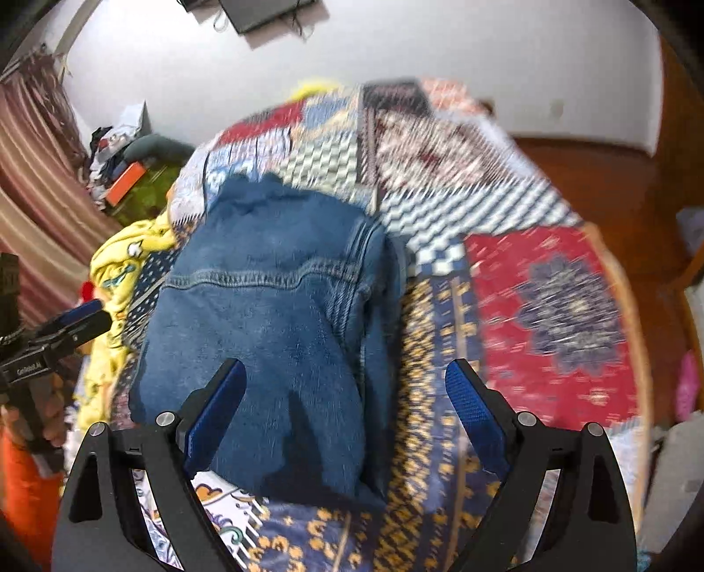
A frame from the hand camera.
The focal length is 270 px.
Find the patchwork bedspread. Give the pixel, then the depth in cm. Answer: column 550, row 308, 16 cm
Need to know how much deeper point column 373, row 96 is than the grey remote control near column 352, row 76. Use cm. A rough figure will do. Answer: Not in this picture
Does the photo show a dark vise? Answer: No
